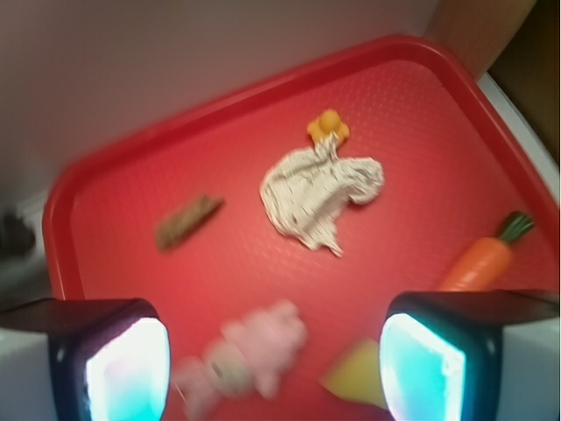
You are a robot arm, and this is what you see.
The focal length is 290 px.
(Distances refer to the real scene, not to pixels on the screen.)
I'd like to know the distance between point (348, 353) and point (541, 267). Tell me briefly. Best guess: 0.175 m.
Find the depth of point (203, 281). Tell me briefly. About 0.233 m from the camera.
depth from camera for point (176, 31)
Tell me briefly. It's roughly 0.200 m from the lens.
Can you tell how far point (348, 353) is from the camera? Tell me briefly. Approximately 0.208 m.
